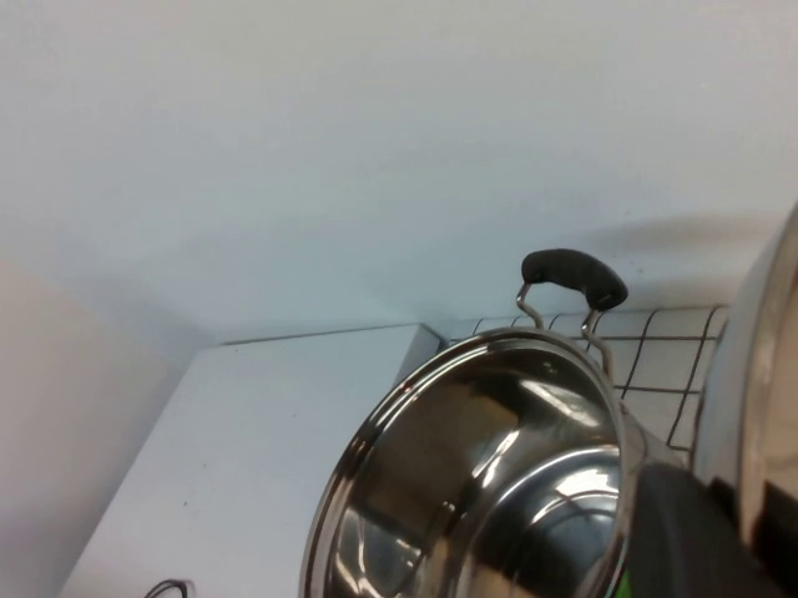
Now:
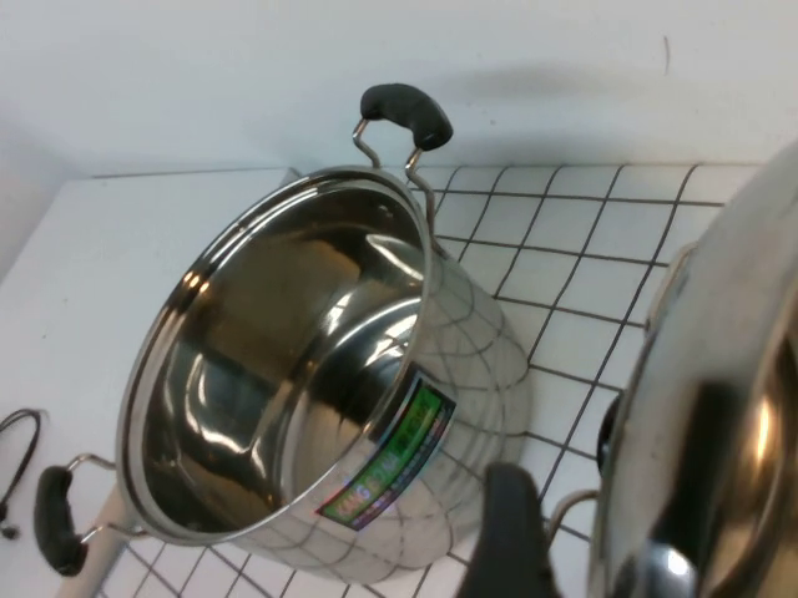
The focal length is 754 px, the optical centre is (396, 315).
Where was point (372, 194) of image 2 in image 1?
[538, 353]
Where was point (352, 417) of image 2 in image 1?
[522, 585]
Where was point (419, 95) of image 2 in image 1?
[587, 259]
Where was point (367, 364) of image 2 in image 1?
[533, 522]
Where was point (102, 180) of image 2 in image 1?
[234, 345]
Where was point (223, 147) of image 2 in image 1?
[356, 309]
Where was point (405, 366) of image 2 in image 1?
[613, 538]
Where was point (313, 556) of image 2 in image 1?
out of view
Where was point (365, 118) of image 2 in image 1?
[528, 283]
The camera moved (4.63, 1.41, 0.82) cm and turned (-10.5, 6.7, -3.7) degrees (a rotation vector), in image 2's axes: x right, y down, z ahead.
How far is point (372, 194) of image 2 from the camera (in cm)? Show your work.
Same point in image 1: (538, 353)
Lens distortion: small
Corrected for the turn = (538, 353) rotated by (10.5, -6.7, 3.7) degrees = (450, 221)
Parallax in x = 450 − 372 = 78 px
Pixels from centre = 450 − 396 = 54 px
Depth = (focal length × move right − pixels from centre × move ahead) ÷ parallax = (754 × 4.63 − 54 × 0.82) ÷ 78 = (3491.02 − 44.28) ÷ 78 = 3446.74 ÷ 78 = 44.2 cm
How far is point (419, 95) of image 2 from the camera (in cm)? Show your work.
Same point in image 1: (587, 259)
Lens distortion: small
Corrected for the turn = (587, 259) rotated by (10.5, -6.7, 3.7) degrees = (507, 129)
Parallax in x = 507 − 419 = 88 px
Pixels from centre = 507 − 396 = 111 px
Depth = (focal length × move right − pixels from centre × move ahead) ÷ parallax = (754 × 4.63 − 111 × 0.82) ÷ 88 = (3491.02 − 91.02) ÷ 88 = 3400 ÷ 88 = 38.6 cm
